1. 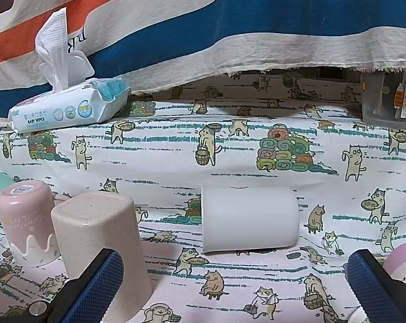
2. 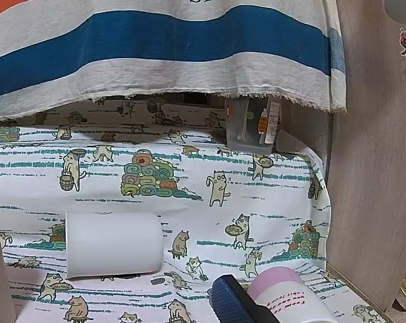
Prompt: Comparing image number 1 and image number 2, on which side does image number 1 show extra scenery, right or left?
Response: Left.

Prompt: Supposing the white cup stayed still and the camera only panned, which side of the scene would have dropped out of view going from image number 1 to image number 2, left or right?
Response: Left.

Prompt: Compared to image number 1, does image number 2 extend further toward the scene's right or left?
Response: Right.

